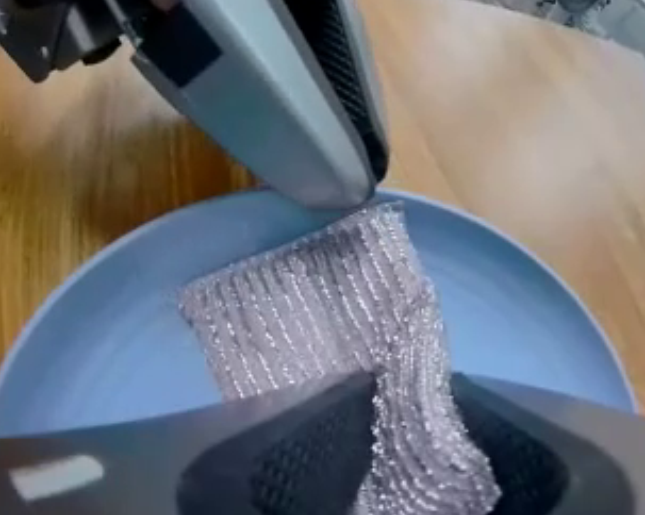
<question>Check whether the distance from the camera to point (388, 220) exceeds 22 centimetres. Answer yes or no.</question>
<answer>no</answer>
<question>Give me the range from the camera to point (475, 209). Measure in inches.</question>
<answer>~6.4 inches</answer>
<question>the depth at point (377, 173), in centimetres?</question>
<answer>~10.5 centimetres</answer>
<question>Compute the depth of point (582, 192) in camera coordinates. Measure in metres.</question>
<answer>~0.185 metres</answer>
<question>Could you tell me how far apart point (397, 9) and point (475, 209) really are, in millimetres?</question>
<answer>~210 millimetres</answer>
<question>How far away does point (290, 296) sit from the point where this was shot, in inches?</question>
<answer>~5.0 inches</answer>
